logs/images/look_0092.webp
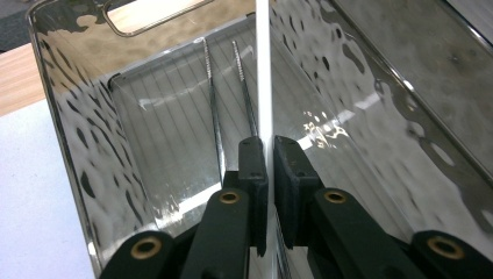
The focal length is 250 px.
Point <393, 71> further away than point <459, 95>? No.
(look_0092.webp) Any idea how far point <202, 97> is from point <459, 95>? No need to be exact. 17 cm.
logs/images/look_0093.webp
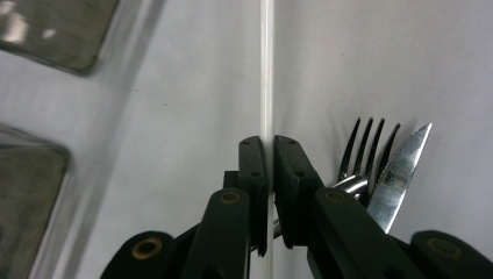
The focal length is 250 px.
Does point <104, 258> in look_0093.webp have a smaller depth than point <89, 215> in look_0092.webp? No.
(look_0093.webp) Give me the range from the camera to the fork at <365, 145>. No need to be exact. 13 cm.
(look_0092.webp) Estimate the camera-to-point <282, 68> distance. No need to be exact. 21 cm.
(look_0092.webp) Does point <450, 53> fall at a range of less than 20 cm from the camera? Yes.
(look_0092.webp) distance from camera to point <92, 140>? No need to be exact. 14 cm.
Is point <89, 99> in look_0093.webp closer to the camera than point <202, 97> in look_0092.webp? Yes.
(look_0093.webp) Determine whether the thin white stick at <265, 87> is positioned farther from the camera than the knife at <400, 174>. No.
